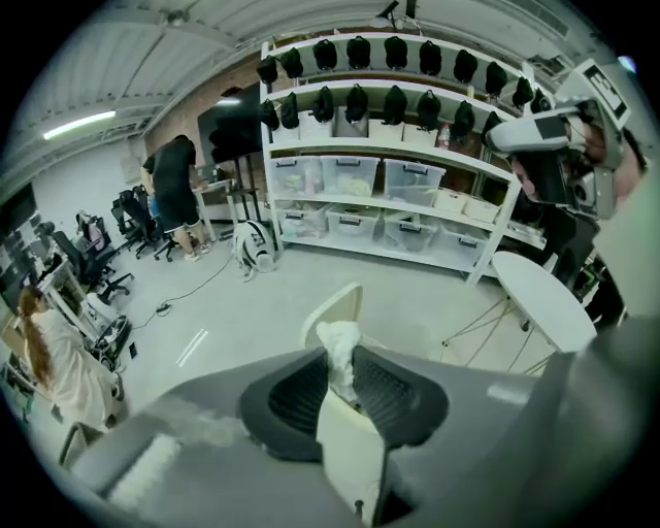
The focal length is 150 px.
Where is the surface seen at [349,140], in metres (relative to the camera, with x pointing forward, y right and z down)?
(0.877, 0.097, -0.880)

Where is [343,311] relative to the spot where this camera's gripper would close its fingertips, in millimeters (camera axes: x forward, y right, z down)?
(219, 12, 37)

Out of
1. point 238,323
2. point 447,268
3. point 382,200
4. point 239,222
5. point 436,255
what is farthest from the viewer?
point 239,222

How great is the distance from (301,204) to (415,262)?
124.9cm

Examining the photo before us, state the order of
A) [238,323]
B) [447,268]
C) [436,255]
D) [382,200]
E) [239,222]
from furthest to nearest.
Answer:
[239,222], [447,268], [436,255], [382,200], [238,323]

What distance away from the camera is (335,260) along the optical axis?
1.486 meters

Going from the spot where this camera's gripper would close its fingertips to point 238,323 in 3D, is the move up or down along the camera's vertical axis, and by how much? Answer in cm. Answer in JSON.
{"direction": "down", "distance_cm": 29.7}

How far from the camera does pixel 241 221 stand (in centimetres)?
222.8

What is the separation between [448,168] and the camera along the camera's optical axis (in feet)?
3.908

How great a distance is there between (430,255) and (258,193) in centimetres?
218.6

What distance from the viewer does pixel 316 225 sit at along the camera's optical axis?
4.507 ft

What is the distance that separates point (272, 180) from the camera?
113.9cm

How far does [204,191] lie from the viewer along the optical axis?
148.7 cm

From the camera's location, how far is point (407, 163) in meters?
0.845

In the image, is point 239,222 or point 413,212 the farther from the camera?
point 239,222

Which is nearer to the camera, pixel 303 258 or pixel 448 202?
pixel 448 202

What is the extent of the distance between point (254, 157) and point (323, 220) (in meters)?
1.321

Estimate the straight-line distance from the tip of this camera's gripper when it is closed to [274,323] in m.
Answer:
0.952

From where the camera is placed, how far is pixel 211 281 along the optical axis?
1.203 m

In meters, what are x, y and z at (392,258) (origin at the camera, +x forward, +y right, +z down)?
(1.542, 0.591, -0.123)

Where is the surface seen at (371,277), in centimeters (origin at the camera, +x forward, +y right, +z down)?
(130.3, 31.5, 6.5)

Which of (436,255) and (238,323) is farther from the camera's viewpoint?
(436,255)

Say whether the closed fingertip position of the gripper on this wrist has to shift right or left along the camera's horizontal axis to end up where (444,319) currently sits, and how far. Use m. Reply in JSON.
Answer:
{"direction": "right", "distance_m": 0.786}

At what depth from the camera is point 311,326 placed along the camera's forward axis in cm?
25.1

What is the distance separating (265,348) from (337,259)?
0.993 metres

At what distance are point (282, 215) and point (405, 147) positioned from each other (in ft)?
3.656

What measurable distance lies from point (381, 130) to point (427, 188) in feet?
1.687
